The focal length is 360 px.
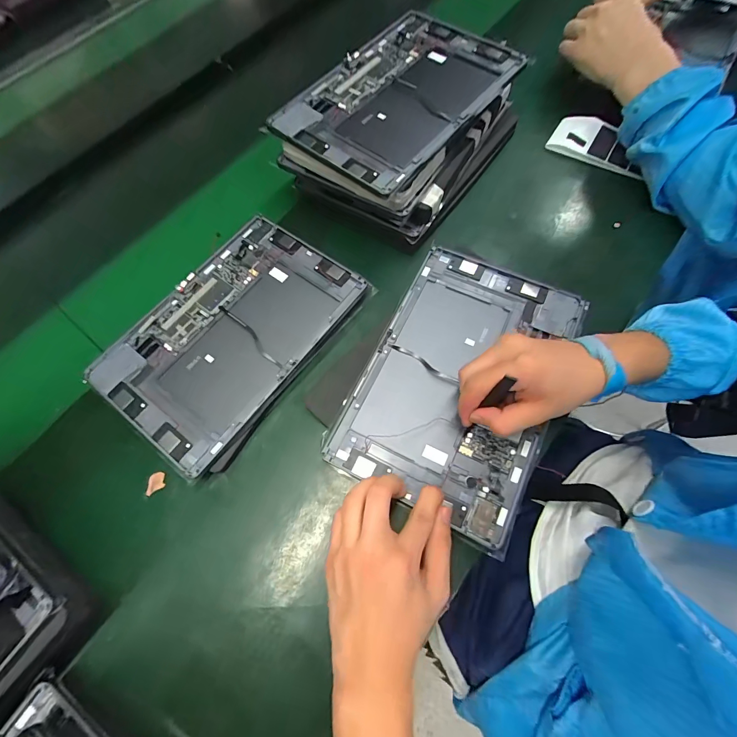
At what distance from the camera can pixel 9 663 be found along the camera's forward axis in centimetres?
24.2

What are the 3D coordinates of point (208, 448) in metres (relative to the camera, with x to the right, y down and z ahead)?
(-0.146, 0.073, 0.329)

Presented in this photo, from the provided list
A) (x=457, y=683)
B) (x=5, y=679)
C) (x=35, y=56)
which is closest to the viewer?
(x=5, y=679)

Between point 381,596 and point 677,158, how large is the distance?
50.0 centimetres

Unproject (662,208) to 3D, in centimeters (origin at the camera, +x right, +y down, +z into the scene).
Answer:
(32.6, -17.7, 39.8)

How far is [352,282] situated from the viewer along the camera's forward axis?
1.271ft

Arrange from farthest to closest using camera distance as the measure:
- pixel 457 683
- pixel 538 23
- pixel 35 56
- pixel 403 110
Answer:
pixel 35 56 → pixel 538 23 → pixel 457 683 → pixel 403 110

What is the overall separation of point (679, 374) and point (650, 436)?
0.209 metres

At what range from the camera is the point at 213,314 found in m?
0.382

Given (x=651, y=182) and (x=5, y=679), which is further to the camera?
(x=651, y=182)

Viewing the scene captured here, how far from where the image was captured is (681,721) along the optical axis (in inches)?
7.76

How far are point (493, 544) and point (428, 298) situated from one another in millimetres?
234

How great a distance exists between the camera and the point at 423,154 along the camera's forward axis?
0.355 metres

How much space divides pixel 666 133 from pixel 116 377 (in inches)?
24.01

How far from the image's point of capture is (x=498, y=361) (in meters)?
0.282

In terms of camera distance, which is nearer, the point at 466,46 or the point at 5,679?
the point at 5,679

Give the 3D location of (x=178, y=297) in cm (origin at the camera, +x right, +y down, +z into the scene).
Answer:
(-20.6, -7.7, 39.1)

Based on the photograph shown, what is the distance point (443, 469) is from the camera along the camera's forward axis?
12.45 inches

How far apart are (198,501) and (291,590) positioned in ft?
0.380

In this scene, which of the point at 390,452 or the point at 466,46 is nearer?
the point at 390,452

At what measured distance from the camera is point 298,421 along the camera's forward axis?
34.8 cm

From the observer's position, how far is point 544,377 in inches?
10.64

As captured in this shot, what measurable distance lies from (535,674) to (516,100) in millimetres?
658
